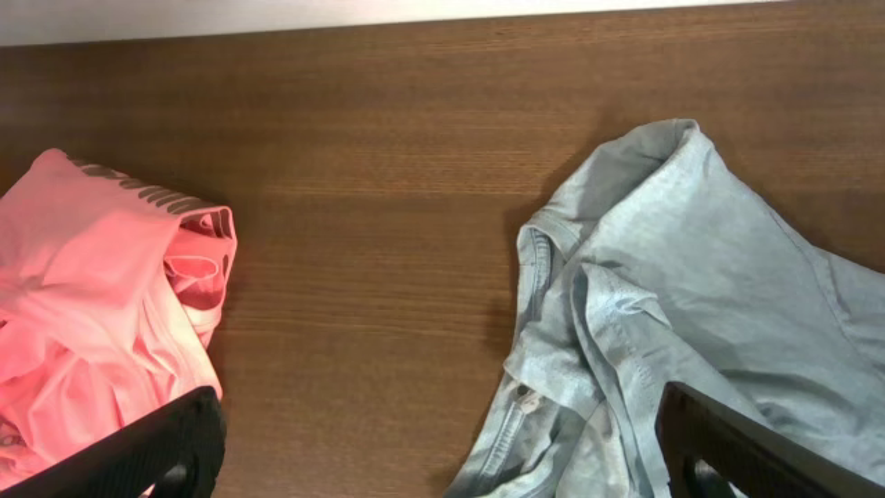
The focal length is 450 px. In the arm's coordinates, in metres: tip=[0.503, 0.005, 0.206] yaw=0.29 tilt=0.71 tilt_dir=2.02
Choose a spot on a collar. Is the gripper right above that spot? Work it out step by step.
Collar: at (545, 263)
Going straight down, the gripper lands at: (483, 377)
Gap right in the image ≈ 0.043 m
Gap up in the image ≈ 0.074 m
Image right, in the arm's axes = (cos(yaw), sin(yaw)) = (cos(0.29), sin(0.29)) = (0.958, 0.286)
Image up, in the arm's axes = (-sin(yaw), cos(yaw)) = (-0.286, 0.958)
Move = gap right × image right + gap up × image up = 0.043 × (0.958, 0.286) + 0.074 × (-0.286, 0.958) = (0.020, 0.083) m
Goal = tip + move = (0.503, 0.005) + (0.020, 0.083) = (0.523, 0.088) m
Distance to move = √(0.020² + 0.083²) = 0.085 m
Lined up (within 0.02 m)? 0.085 ≥ 0.02, so no
